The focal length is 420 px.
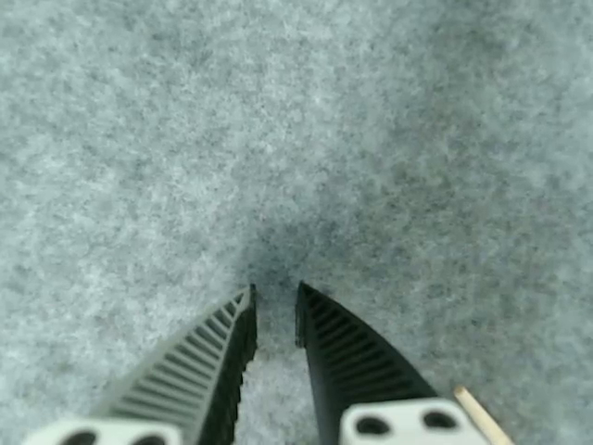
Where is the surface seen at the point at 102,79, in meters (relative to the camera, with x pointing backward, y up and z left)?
(-0.106, 0.034, 0.046)

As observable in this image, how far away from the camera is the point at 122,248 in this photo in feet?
0.378

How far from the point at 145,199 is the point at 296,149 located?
1.69 inches

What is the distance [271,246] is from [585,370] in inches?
4.42

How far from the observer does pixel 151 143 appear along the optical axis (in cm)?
11.0

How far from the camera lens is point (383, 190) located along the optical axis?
118 mm

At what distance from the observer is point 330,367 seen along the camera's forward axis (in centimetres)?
8.7

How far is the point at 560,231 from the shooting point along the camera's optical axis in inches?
4.99

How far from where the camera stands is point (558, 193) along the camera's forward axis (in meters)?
0.122

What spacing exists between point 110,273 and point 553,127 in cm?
13.0

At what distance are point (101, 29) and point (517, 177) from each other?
0.117 m

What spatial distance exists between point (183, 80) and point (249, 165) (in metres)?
0.027

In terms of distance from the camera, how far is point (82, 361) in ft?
0.393

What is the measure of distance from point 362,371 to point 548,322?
8.4 cm

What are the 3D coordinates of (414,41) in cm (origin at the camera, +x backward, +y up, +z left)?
(-11.1, 4.6, -3.3)

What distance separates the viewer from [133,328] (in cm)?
11.9

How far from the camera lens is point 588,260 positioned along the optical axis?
0.131 m

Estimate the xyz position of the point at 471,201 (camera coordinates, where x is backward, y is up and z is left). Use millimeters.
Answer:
(-120, 4, -52)
